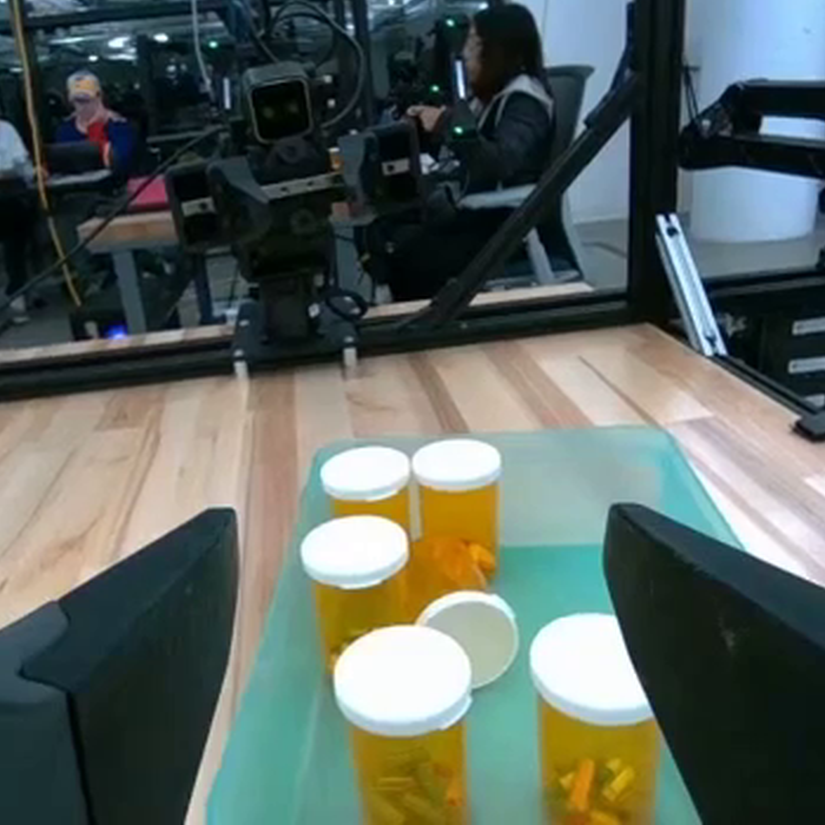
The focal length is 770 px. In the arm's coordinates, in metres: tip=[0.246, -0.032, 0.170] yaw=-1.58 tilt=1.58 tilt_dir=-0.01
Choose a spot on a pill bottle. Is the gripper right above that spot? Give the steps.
Pill bottle: pixel (404, 670)
Where the gripper would land: below the image
Gap right in the image ≈ -0.006 m
Gap up in the image ≈ 0.112 m
Image right, in the arm's axes = (cos(yaw), sin(yaw)) = (cos(-1.58), sin(-1.58)) = (-0.009, -1.000)
Image up, in the arm's axes = (-sin(yaw), cos(yaw)) = (1.000, -0.009)
Move = gap right × image right + gap up × image up = -0.006 × (-0.009, -1.000) + 0.112 × (1.000, -0.009) = (0.112, 0.005) m
Target = tip + move = (0.246, -0.032) + (0.112, 0.005) = (0.358, -0.027) m
Length of the move = √(0.112² + 0.005²) = 0.112 m
Lined up (within 0.02 m)? 0.112 ≥ 0.02, so no
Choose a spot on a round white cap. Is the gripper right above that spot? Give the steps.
Round white cap: pixel (357, 550)
Where the gripper would land: below the image
Gap right in the image ≈ -0.022 m
Gap up in the image ≈ 0.191 m
Image right, in the arm's axes = (cos(yaw), sin(yaw)) = (cos(-1.58), sin(-1.58)) = (-0.009, -1.000)
Image up, in the arm's axes = (-sin(yaw), cos(yaw)) = (1.000, -0.009)
Move = gap right × image right + gap up × image up = -0.022 × (-0.009, -1.000) + 0.191 × (1.000, -0.009) = (0.191, 0.020) m
Target = tip + move = (0.246, -0.032) + (0.191, 0.020) = (0.437, -0.012) m
Length of the move = √(0.191² + 0.020²) = 0.192 m
Lined up (within 0.02 m)? 0.192 ≥ 0.02, so no
